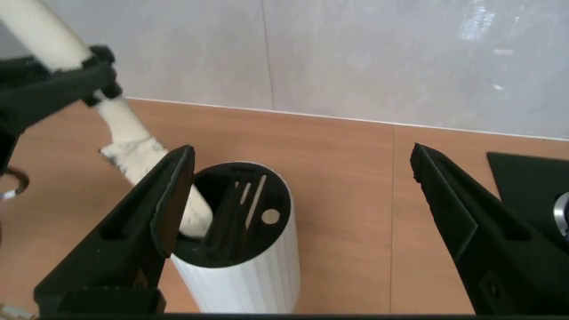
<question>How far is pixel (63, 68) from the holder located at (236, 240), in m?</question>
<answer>0.21 metres</answer>
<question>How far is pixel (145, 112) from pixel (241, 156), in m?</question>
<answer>0.39 metres</answer>
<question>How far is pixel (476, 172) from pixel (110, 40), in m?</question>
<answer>0.98 metres</answer>
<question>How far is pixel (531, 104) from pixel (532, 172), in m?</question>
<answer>0.15 metres</answer>
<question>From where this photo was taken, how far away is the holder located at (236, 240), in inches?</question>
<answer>12 inches</answer>
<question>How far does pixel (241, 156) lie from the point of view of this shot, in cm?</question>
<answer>72 centimetres</answer>
